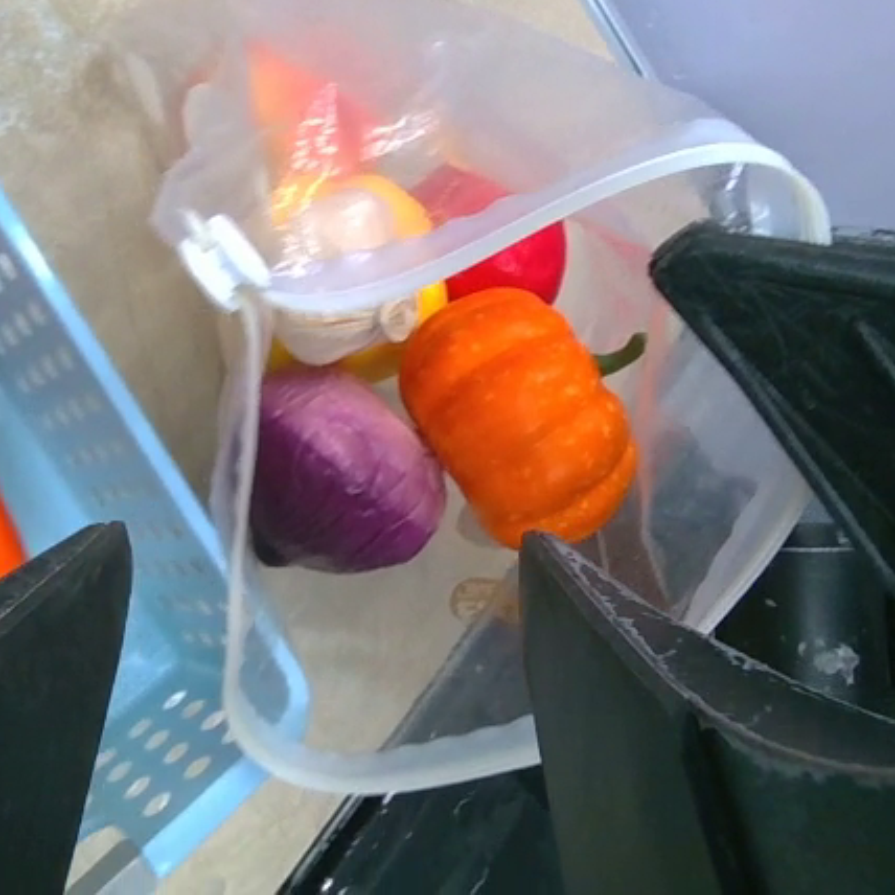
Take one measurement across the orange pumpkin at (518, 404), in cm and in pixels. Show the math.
Actual size ≈ 7.8 cm
Opposite edges: (511, 546), (525, 292)
Apparent size = √((525 - 511)² + (546 - 292)²) = 254 px
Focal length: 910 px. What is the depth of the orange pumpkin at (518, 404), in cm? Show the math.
Depth = focal length × actual size / apparent size = 910 × 7.8 / 254 = 27.9 cm
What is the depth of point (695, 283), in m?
0.170
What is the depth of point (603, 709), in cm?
9.5
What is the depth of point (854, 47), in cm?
49.1
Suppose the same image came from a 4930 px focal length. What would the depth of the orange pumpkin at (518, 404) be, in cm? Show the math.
Depth = focal length × actual size / apparent size = 4930 × 7.8 / 254 = 151.4 cm
